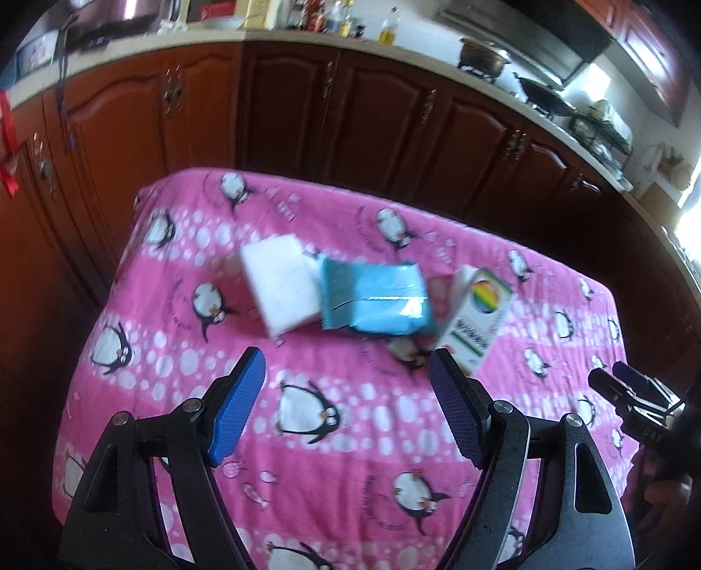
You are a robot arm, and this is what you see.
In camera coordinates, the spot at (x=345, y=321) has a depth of 0.222 m.
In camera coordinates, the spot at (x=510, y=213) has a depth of 1.160 m.
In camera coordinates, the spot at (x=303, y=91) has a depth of 0.858 m.
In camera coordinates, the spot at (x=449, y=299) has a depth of 0.305 m.
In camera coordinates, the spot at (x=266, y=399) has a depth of 0.197 m.
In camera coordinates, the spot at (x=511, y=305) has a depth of 0.323 m.
